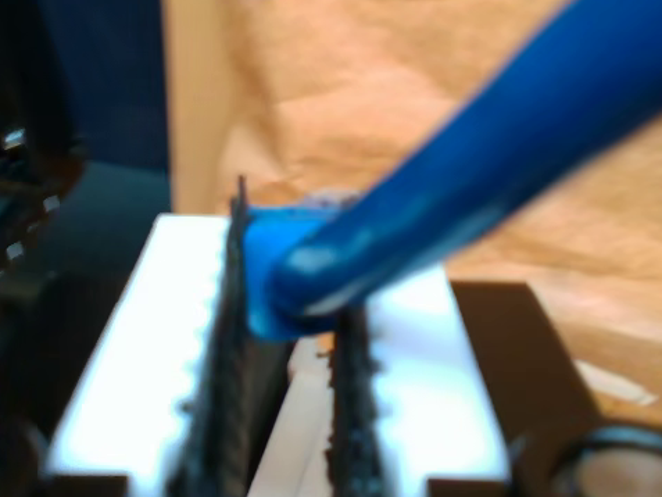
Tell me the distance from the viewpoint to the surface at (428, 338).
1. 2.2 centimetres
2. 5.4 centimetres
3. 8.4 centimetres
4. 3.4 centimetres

3

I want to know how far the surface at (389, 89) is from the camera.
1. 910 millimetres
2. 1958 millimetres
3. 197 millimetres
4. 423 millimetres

4

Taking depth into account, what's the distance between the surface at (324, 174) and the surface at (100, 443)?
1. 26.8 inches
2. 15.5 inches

2

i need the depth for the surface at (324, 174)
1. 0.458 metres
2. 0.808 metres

1

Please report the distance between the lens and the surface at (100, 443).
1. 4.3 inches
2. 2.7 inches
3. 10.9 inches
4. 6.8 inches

2

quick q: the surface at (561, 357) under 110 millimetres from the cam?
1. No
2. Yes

2

